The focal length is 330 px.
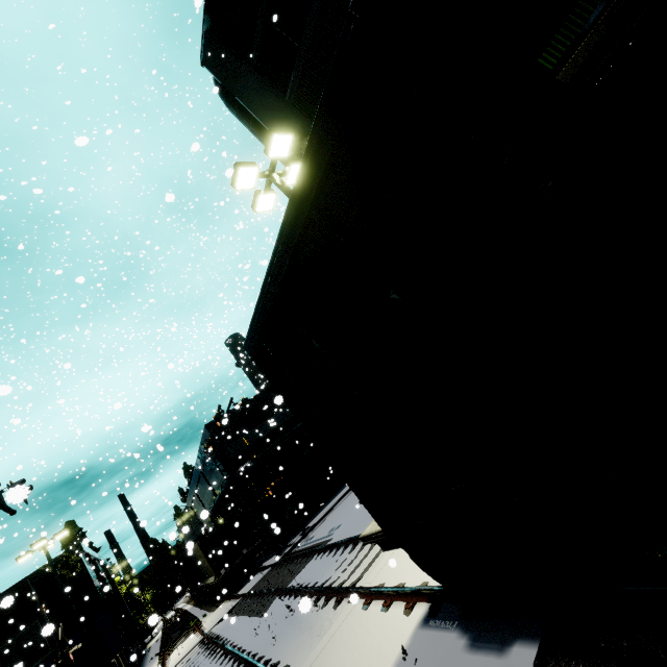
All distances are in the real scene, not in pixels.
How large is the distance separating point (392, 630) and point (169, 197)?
26.3 ft

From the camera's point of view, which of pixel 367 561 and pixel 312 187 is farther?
pixel 367 561

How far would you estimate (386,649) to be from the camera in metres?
5.08

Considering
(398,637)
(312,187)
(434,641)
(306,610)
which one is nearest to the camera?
(312,187)

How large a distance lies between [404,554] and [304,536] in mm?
16774

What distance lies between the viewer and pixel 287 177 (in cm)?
1014

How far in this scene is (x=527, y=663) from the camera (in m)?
3.24

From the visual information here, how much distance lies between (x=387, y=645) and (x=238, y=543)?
21.8m

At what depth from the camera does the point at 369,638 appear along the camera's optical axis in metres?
5.68

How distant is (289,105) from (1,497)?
15.1 metres

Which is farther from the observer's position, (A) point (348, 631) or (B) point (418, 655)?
(A) point (348, 631)

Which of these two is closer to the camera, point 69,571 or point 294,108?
point 294,108

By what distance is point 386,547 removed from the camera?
5.13m

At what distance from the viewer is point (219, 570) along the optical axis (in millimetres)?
21922

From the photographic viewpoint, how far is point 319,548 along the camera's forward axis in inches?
569

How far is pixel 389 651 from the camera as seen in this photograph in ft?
16.3

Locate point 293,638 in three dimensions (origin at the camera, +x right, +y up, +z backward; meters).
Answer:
(-1.04, -7.88, -8.62)

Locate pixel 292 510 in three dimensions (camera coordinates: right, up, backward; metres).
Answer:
(-2.85, -12.22, -23.08)

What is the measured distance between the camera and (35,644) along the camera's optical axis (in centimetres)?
2447

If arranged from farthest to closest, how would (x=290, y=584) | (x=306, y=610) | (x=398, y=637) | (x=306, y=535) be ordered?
(x=306, y=535)
(x=290, y=584)
(x=398, y=637)
(x=306, y=610)

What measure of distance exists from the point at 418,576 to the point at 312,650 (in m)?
3.19

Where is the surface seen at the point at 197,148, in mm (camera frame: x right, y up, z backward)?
(-1776, 2416, -4355)

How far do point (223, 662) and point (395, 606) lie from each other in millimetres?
9460
